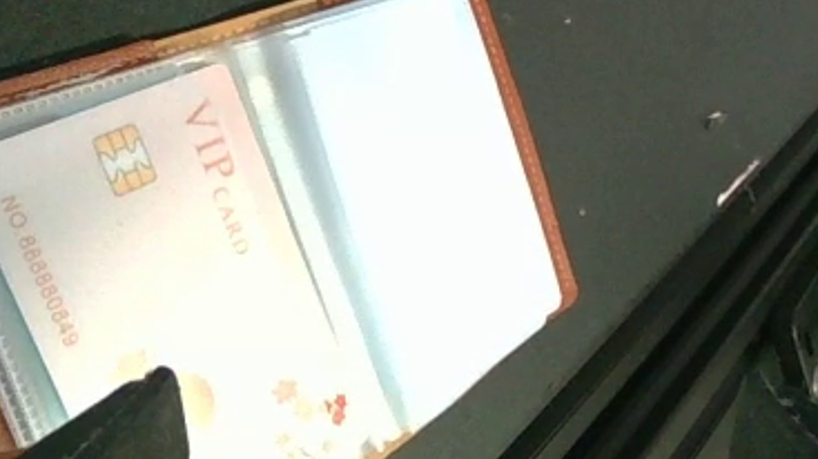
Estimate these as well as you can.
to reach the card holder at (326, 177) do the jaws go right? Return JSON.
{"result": false}
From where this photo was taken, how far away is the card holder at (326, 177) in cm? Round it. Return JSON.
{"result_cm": 19}
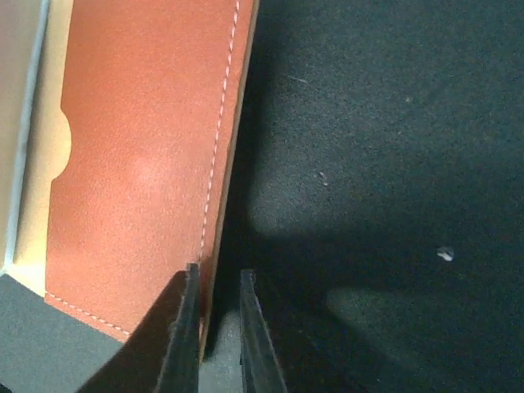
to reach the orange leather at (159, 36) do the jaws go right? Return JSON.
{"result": false}
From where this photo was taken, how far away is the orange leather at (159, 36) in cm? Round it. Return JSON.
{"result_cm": 10}
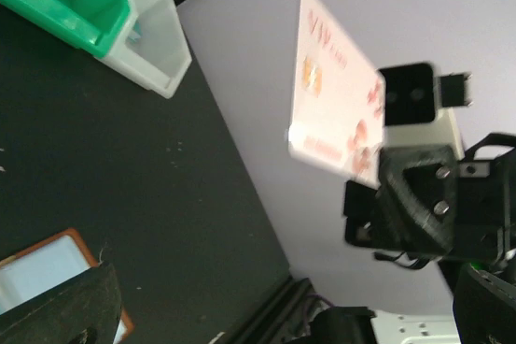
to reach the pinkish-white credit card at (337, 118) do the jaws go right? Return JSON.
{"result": true}
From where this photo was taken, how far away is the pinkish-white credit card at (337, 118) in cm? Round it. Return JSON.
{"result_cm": 13}
